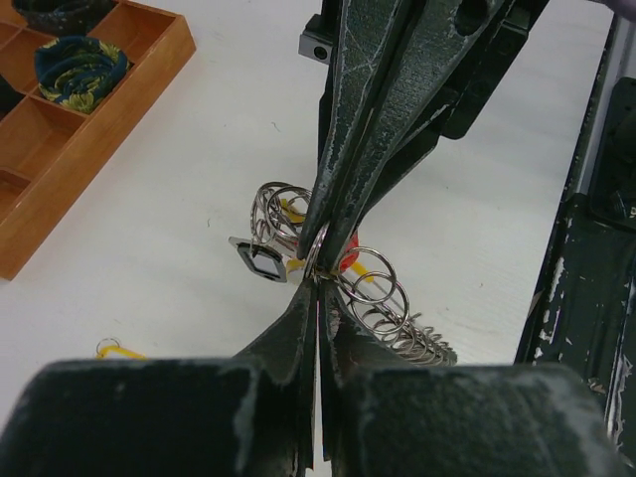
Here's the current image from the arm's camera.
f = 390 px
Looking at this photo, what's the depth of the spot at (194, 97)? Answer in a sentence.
The spot at (194, 97) sits 460 mm from the camera.

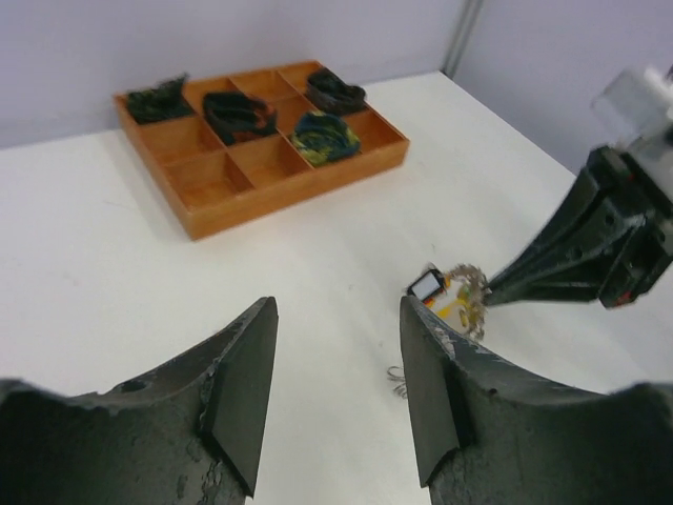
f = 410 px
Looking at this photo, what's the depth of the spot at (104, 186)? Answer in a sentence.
The spot at (104, 186) sits 516 mm from the camera.

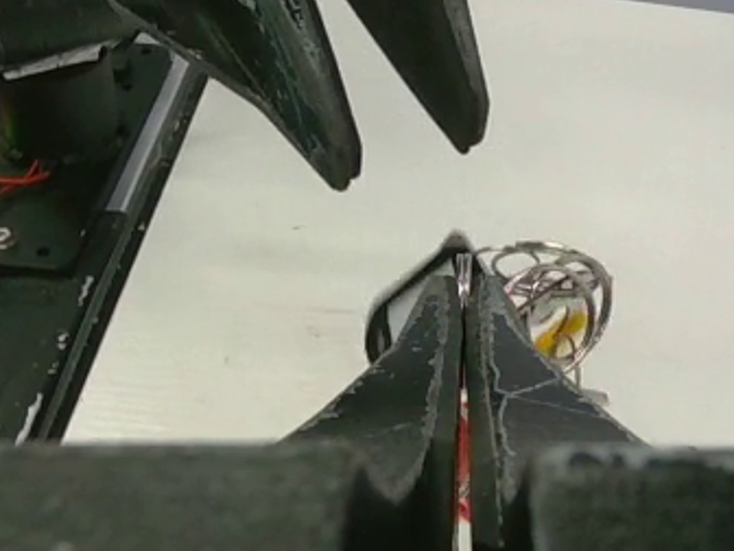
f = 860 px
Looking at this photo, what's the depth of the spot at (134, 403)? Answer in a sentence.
The spot at (134, 403) sits 402 mm from the camera.

